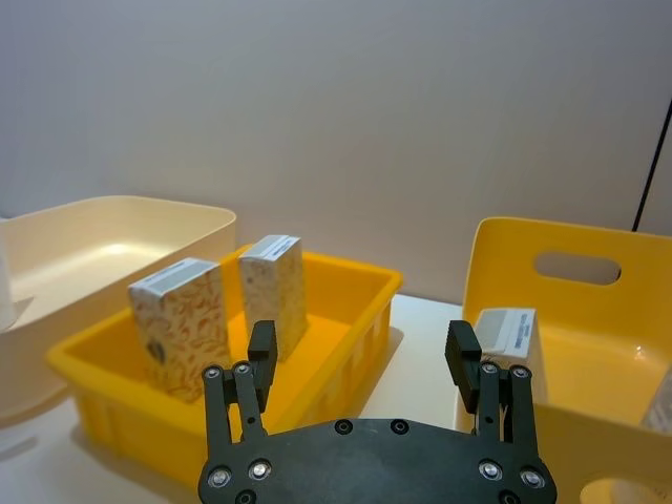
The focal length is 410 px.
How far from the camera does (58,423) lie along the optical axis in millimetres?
304

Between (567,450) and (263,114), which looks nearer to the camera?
(567,450)

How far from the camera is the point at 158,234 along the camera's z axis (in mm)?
599

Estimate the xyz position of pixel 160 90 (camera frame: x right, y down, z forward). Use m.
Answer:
(-0.234, -0.212, 0.539)

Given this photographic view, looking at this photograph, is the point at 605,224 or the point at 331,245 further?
the point at 331,245

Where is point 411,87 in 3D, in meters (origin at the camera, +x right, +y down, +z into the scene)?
(0.077, -0.173, 0.432)

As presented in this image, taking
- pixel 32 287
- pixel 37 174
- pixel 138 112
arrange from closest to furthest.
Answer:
pixel 32 287, pixel 138 112, pixel 37 174

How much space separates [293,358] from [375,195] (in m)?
0.213

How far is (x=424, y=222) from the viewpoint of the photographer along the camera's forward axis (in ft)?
1.567

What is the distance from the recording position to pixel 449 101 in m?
0.424

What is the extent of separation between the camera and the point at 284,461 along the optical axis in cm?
10.9

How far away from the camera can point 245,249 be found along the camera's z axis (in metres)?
0.448

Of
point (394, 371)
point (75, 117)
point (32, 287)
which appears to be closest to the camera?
point (394, 371)

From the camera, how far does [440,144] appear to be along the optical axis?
44.2cm

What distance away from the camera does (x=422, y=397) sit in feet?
1.139

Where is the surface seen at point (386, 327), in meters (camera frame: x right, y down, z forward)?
(0.047, 0.072, 0.397)

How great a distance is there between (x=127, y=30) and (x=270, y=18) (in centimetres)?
20.8

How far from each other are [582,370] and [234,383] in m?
0.371

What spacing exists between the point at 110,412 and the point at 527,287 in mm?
396

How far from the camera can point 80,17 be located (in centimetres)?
54.3

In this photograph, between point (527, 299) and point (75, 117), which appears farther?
point (75, 117)

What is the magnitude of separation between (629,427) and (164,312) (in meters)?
0.265

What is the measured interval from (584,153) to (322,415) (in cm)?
34.7
